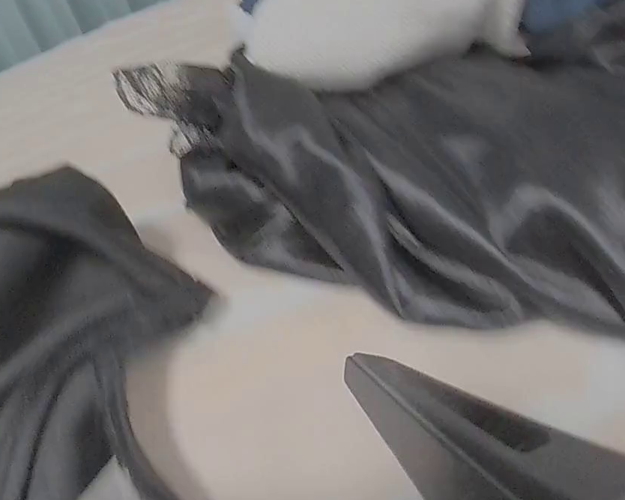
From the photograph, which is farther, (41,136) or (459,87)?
(41,136)

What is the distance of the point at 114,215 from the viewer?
12.0cm

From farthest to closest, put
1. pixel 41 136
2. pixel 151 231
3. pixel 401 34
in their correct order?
pixel 41 136 > pixel 151 231 > pixel 401 34

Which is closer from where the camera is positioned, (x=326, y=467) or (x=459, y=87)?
(x=326, y=467)

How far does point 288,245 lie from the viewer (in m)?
0.137

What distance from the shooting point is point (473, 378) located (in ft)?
0.344

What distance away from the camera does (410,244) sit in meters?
0.119

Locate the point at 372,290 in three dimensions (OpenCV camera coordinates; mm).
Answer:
(18, 12, 121)

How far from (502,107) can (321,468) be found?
10.7 cm

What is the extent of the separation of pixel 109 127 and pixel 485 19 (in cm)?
24.9

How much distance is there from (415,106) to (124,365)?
0.127 m

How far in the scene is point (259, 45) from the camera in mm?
140

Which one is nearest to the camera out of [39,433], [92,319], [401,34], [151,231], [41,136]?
[39,433]

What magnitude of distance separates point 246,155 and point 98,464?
0.350ft

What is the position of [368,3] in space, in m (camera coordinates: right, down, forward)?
(0.027, -0.088, 0.132)

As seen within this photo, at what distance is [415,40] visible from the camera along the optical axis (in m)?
0.134

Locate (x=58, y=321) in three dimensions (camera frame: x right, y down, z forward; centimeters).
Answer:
(-7.9, 2.7, 10.9)

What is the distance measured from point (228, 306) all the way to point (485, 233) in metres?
0.079

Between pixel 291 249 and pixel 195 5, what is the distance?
654mm

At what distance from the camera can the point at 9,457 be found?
0.270ft

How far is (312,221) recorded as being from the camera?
0.126 meters

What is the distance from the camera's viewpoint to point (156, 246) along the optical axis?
153 mm
